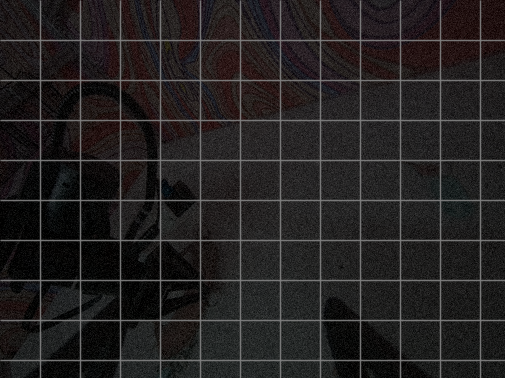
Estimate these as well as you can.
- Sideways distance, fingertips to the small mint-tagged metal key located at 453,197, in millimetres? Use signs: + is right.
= +242
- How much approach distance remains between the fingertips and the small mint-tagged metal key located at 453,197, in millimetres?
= 129
